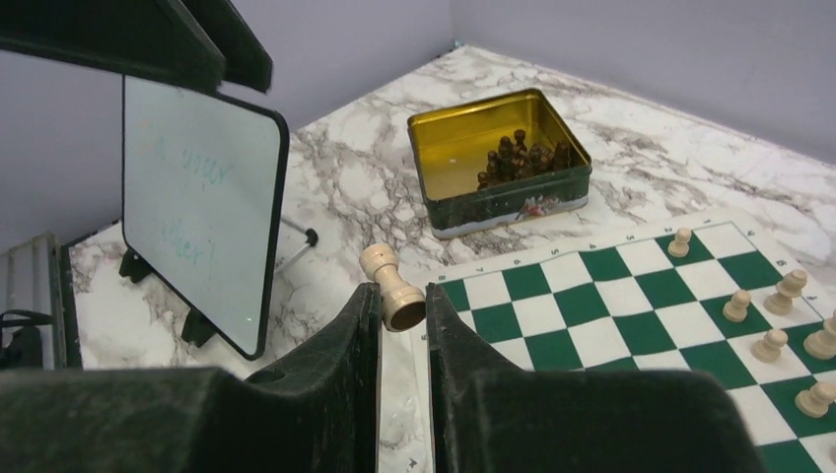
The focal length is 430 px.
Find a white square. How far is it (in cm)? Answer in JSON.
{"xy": [692, 329], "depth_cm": 33.6}
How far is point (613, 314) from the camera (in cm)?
35.6
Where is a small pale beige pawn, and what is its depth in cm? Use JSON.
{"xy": [791, 285], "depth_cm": 31.1}
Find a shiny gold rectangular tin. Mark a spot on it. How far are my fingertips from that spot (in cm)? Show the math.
Where the fingertips would meet: pixel (405, 293), depth ≈ 14.9 cm
Shiny gold rectangular tin: pixel (456, 132), depth ≈ 55.1 cm
Ahead = object depth − fingertip depth = 55.1 − 14.9 = 40.2 cm
Right of the fingertips ≈ 5.2 cm
Down from the fingertips ≈ -15.6 cm
Straight-line distance = √(ahead² + right² + down²) = √(40.2² + 5.2² + (-15.6)²) = 43.4 cm
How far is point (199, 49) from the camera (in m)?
0.13
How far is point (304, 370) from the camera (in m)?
0.08
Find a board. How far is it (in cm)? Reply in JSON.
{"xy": [591, 303], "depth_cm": 36.8}
